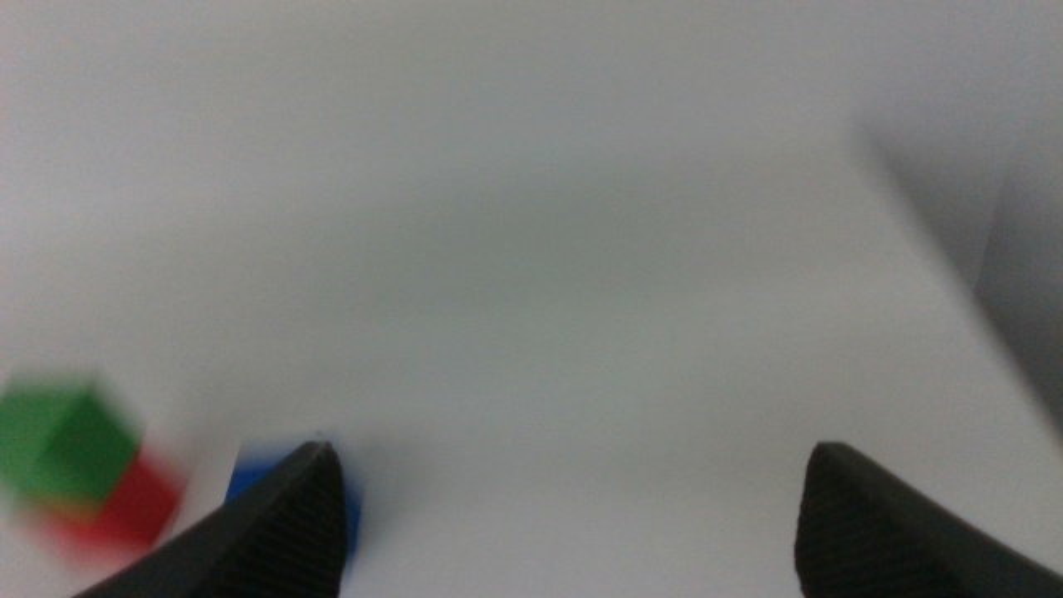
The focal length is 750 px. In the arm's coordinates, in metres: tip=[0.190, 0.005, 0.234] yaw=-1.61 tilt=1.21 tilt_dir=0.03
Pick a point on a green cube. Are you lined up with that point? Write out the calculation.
Green cube: at (68, 446)
Spot straight below the gripper: below the picture
Error right in the picture ≈ -0.246 m
Error up in the picture ≈ 0.147 m
Picture right, in the arm's axes = (cos(yaw), sin(yaw)) = (cos(-1.61), sin(-1.61)) = (-0.039, -0.999)
Picture up, in the arm's axes = (-sin(yaw), cos(yaw)) = (0.999, -0.039)
Move = error right × picture right + error up × picture up = -0.246 × (-0.039, -0.999) + 0.147 × (0.999, -0.039) = (0.156, 0.240) m
Target = tip + move = (0.190, 0.005) + (0.156, 0.240) = (0.346, 0.245) m
Length of the move = √(0.156² + 0.240²) = 0.286 m
Lined up (within 0.02 m)? 0.286 ≥ 0.02, so no
